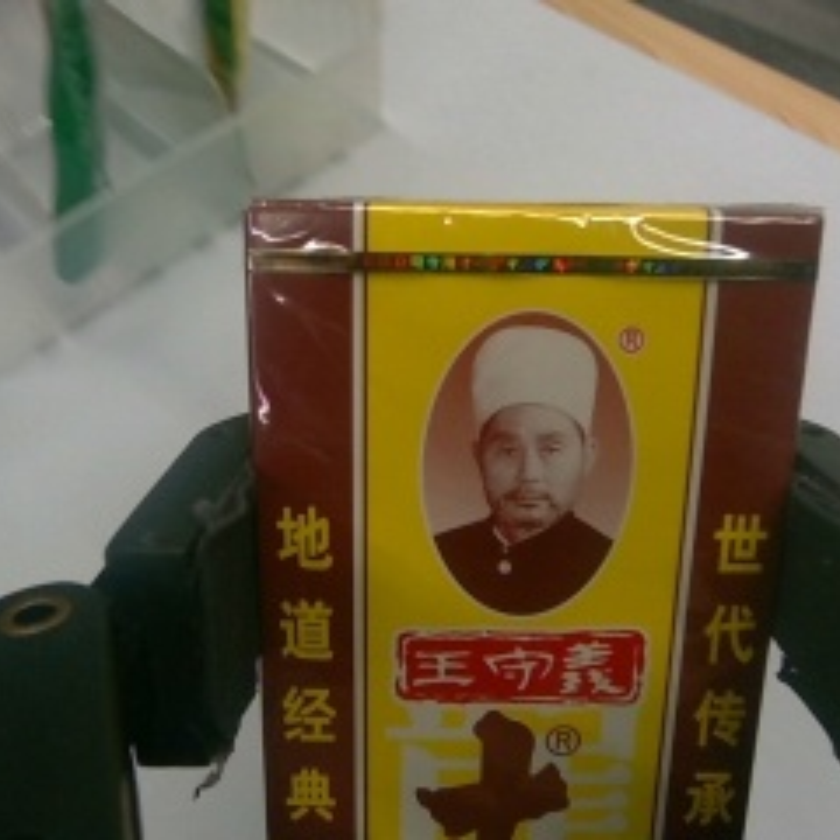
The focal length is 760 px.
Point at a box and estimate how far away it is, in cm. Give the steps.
Location: (526, 362)
Edge pixels: (260, 519), (778, 519)
Apparent size = 778 - 260 = 518 px
True size ≈ 5.5 cm
Distance = focal length * true size / apparent size = 760 * 5.5 / 518 = 8.1 cm
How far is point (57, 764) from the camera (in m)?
0.05
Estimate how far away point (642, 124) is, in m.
0.35
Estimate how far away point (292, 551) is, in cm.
8.1
